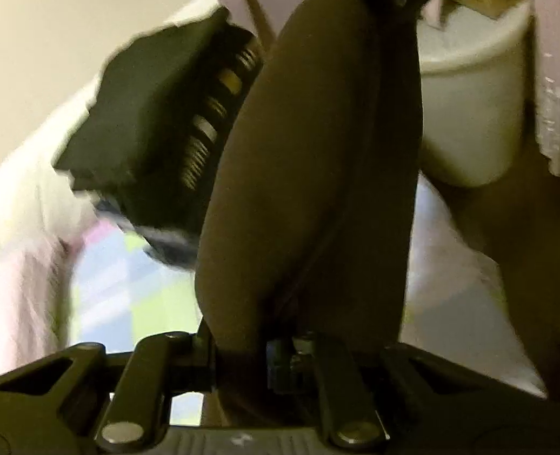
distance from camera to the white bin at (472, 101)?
81.9 centimetres.
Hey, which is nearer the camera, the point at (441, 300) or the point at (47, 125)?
The point at (441, 300).
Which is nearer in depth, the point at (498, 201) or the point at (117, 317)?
The point at (117, 317).
